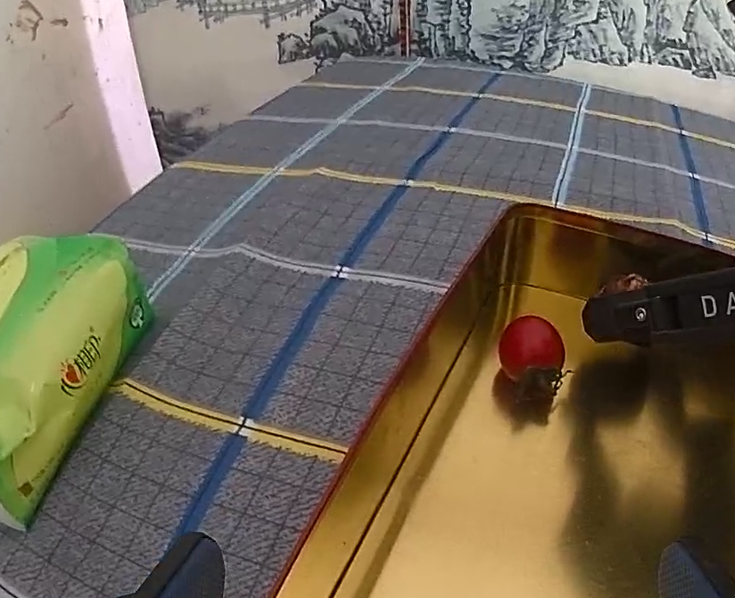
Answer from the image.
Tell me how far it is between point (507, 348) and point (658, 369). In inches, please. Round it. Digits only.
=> 3
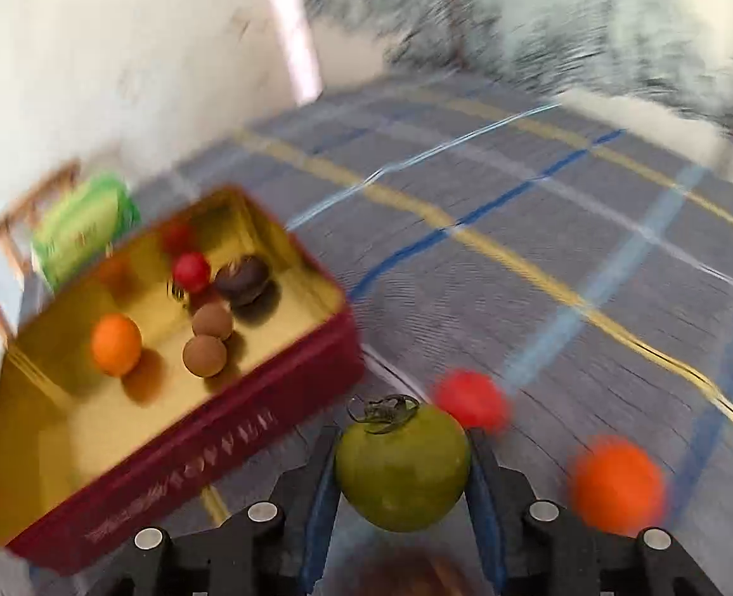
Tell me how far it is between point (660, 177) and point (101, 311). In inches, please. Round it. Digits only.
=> 20
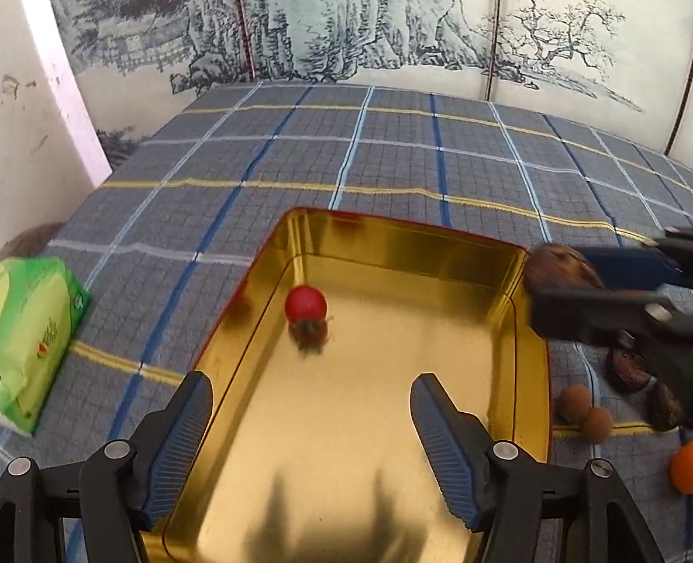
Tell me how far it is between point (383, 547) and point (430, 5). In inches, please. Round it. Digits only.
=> 30
